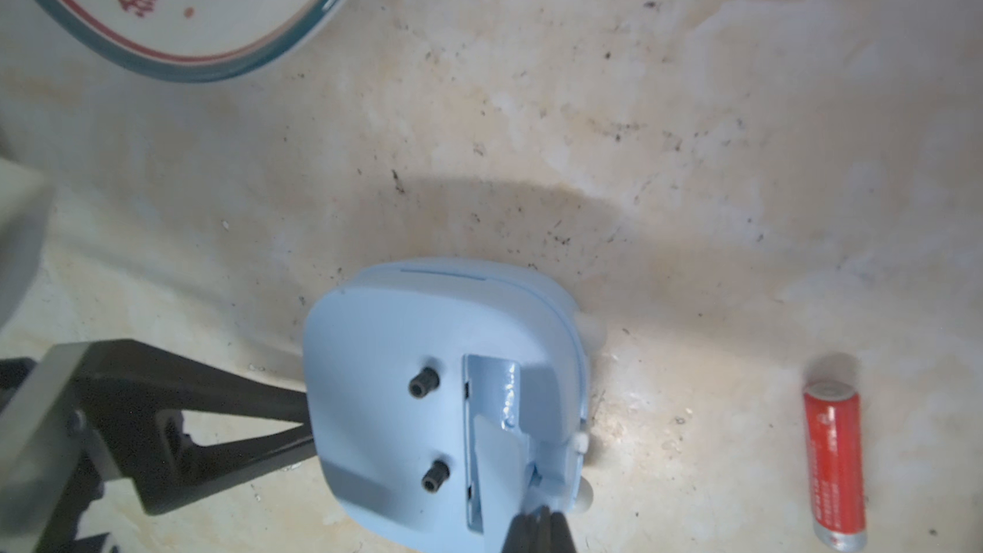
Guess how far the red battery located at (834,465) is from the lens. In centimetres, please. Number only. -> 11.4
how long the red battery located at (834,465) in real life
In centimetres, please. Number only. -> 5.0
